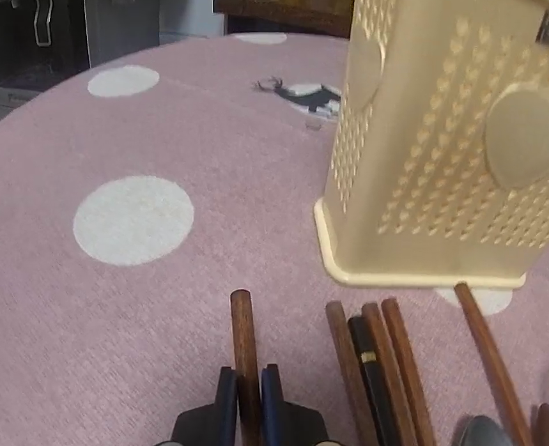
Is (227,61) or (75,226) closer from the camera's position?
(75,226)

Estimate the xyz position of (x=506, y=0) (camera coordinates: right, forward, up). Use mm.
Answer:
(72, 91, 71)

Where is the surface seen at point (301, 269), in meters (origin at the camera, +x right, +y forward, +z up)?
(0.014, 0.195, -0.023)

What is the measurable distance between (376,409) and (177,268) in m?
0.113

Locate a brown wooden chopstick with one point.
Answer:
(243, 334)

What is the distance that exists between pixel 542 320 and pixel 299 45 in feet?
1.323

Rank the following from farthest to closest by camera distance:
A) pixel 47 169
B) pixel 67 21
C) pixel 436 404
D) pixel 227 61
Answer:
pixel 67 21 → pixel 227 61 → pixel 47 169 → pixel 436 404

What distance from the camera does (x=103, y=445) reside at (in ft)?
0.396

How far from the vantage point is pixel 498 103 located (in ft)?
0.389

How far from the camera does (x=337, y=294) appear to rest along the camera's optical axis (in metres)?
0.187

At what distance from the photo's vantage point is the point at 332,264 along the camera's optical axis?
0.636 ft

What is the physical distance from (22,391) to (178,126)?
0.696 feet

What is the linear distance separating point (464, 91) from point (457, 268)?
10.6cm

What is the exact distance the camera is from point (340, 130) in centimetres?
18.6

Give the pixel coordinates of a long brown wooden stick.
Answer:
[497,385]

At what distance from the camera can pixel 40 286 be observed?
0.169 meters

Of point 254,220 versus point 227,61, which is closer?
point 254,220

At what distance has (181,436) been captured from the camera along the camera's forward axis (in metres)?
0.080

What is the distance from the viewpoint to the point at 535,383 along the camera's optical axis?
15.9cm
